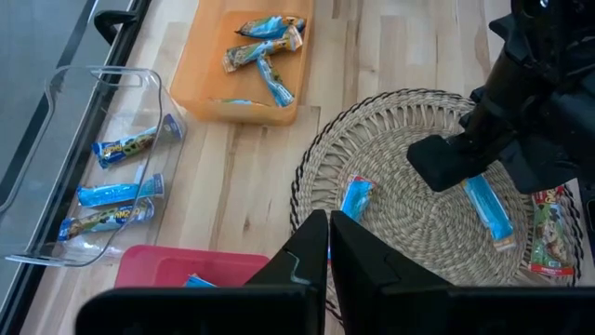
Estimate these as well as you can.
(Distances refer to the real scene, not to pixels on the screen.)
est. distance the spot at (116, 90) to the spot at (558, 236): 68.5 centimetres.
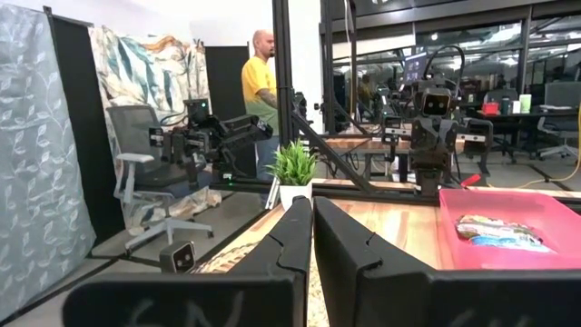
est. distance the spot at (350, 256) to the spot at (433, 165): 70.3 centimetres.
